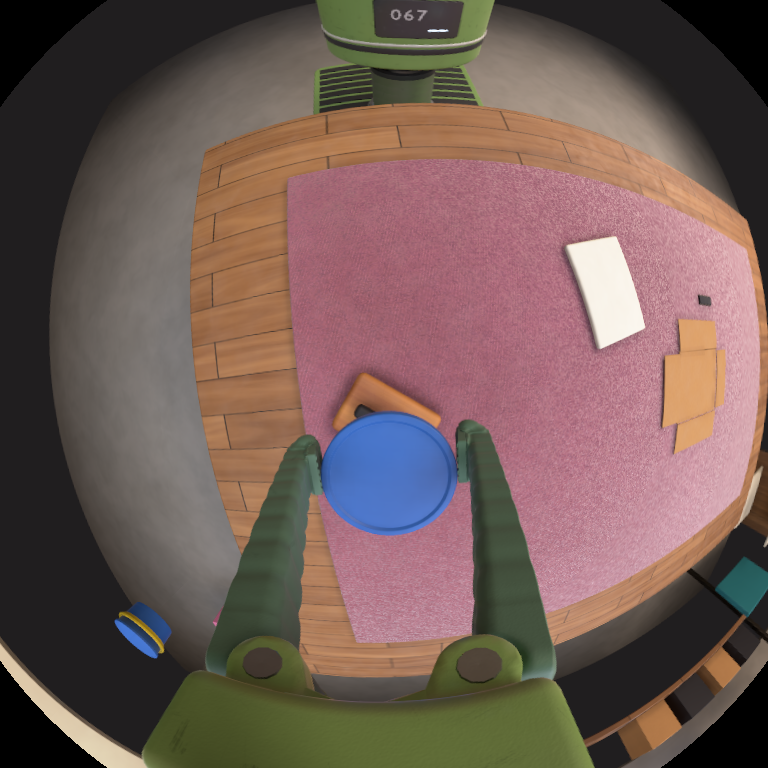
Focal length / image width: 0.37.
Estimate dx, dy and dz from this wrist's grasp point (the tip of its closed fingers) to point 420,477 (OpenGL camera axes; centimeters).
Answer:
(2.3, -1.2, 2.9)

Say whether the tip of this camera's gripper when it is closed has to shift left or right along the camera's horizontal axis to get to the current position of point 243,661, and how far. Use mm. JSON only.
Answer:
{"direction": "left", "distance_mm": 34}

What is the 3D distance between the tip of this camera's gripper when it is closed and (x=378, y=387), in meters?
0.159

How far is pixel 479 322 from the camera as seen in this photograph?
0.387 metres

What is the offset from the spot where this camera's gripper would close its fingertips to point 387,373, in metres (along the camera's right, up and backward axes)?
(0.001, 0.071, -0.172)

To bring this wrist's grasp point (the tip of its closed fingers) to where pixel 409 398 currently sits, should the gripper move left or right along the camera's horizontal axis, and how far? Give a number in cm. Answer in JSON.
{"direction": "right", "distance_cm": 3.1}

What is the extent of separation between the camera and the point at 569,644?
52.57 inches

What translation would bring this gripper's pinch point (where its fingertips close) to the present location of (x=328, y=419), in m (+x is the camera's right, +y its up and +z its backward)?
(-0.084, 0.004, -0.181)

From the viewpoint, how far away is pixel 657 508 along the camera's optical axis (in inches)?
16.21

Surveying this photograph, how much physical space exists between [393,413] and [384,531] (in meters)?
0.096

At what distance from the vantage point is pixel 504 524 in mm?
90

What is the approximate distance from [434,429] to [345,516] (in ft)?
0.313

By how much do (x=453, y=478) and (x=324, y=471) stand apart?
9.4cm

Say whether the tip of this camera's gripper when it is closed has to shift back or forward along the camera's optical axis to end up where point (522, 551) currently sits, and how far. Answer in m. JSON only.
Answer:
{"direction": "back", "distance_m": 0.155}

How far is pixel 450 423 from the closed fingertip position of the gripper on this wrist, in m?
0.199

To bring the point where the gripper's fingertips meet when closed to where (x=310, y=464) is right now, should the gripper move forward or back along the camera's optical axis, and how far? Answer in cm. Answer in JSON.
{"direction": "back", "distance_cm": 3.7}

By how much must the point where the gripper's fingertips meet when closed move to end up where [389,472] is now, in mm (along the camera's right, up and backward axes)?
(0, -7, 29)

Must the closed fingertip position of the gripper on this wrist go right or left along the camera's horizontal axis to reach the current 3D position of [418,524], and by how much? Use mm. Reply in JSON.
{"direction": "right", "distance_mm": 23}

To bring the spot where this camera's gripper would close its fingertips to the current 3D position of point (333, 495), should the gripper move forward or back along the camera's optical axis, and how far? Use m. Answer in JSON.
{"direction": "back", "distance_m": 0.027}

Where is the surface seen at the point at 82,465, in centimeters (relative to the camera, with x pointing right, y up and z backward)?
(-241.0, -65.2, -128.8)
